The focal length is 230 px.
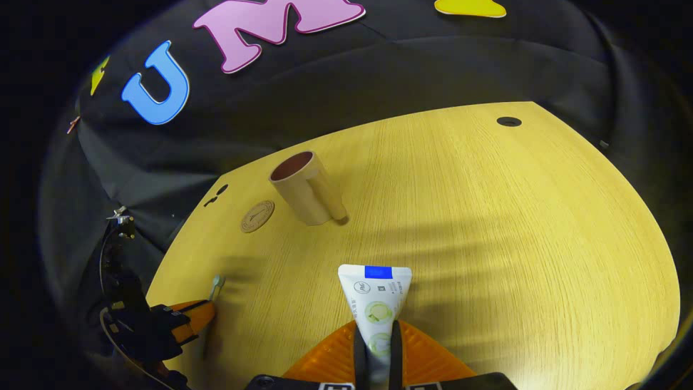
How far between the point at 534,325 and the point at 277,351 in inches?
10.76

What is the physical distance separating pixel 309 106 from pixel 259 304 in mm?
511

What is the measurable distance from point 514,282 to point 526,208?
0.112 m

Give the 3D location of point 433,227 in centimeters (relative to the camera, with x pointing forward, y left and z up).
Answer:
(25.3, -10.3, -4.3)

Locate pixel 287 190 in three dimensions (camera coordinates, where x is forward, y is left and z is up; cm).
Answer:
(31.0, 8.2, 0.8)

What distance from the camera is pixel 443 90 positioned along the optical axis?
46.5cm

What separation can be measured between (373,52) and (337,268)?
0.486m

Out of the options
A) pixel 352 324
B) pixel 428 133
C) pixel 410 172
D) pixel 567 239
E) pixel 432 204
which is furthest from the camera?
pixel 428 133

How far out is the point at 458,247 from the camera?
8.55 inches

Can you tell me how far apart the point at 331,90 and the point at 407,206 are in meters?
0.389

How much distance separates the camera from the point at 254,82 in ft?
1.568

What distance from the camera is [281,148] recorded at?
0.684 meters

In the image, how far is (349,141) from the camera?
0.555 m

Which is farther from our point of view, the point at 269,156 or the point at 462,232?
the point at 269,156

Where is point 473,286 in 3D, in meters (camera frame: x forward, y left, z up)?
(0.175, -0.118, -0.097)

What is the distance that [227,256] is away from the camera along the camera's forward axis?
0.396 metres

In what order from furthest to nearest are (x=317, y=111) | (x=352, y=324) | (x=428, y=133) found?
(x=317, y=111)
(x=428, y=133)
(x=352, y=324)

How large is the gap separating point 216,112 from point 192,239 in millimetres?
414

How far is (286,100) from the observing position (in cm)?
53.1

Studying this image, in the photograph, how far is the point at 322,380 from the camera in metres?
0.065

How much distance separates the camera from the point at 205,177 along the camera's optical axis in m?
0.760

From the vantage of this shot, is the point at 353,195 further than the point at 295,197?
Yes

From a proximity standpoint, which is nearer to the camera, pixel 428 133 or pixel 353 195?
pixel 353 195
